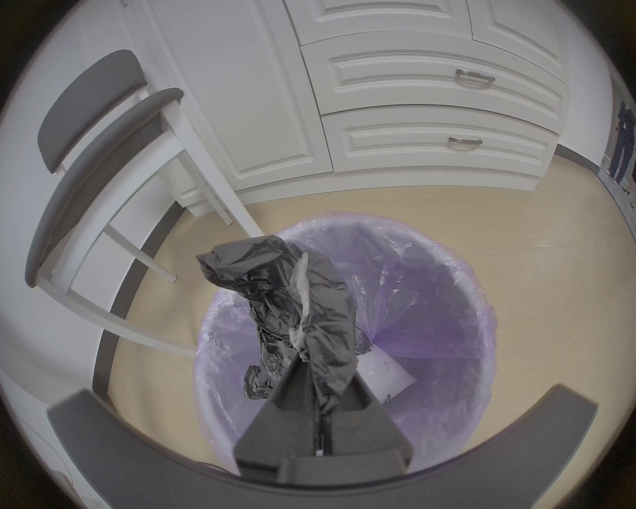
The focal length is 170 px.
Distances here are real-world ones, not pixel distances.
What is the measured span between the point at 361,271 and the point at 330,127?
0.417m

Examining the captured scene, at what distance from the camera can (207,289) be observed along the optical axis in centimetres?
49.2

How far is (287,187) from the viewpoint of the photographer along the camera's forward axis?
1.980 feet

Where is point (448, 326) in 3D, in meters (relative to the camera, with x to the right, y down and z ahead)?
(0.104, 0.057, 0.111)

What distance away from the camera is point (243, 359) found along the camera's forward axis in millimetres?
139

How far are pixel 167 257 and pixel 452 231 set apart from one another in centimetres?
113.7

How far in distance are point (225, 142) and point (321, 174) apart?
0.338 meters

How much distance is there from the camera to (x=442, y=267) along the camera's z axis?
0.376 ft

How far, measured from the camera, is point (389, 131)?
0.377 m

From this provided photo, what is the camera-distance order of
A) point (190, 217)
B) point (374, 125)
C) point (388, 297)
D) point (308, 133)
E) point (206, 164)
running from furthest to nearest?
point (190, 217), point (308, 133), point (374, 125), point (206, 164), point (388, 297)

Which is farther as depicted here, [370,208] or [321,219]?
[370,208]

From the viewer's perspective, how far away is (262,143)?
458mm

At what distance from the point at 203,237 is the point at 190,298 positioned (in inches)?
11.68

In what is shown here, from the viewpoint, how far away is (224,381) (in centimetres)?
11.5

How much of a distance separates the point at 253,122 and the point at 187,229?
2.190 feet

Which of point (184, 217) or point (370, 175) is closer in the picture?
point (370, 175)

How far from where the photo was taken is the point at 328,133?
0.413 meters

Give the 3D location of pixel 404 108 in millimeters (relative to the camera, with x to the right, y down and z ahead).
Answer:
(214, -361, 317)

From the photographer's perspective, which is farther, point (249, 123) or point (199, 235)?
point (199, 235)

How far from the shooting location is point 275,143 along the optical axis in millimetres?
457

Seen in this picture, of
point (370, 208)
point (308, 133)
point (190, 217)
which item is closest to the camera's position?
point (308, 133)

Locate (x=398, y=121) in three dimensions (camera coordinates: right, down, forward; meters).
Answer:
(0.208, -0.344, 0.349)

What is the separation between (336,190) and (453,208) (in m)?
0.385
